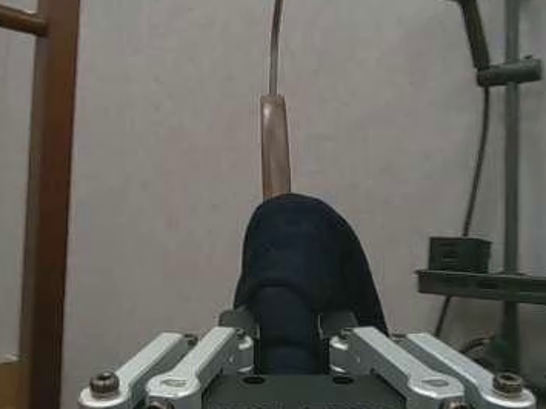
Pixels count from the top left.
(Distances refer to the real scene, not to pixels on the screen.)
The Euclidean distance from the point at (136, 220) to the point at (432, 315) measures 0.9 m.
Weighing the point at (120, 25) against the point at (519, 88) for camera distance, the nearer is the point at (519, 88).
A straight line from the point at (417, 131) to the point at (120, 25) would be 1.1 m long.
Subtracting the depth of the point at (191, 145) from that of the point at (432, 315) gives -0.5 m.
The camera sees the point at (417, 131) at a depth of 1.2 m.
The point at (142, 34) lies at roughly 1.8 m from the camera.
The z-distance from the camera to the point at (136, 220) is 1.7 m.
